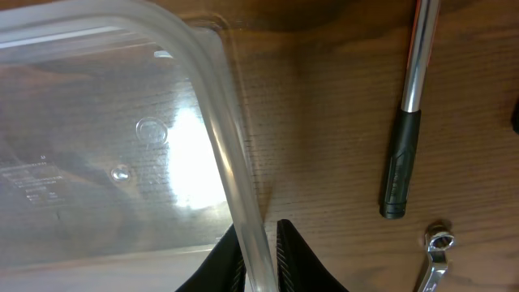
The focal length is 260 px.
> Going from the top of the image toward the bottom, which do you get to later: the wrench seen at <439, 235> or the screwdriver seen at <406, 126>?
the wrench
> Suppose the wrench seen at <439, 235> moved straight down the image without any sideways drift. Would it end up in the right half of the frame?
yes
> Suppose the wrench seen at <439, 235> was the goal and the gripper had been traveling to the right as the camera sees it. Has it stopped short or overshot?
stopped short
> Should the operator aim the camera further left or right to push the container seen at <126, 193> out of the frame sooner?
right
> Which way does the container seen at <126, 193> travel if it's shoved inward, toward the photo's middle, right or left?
right
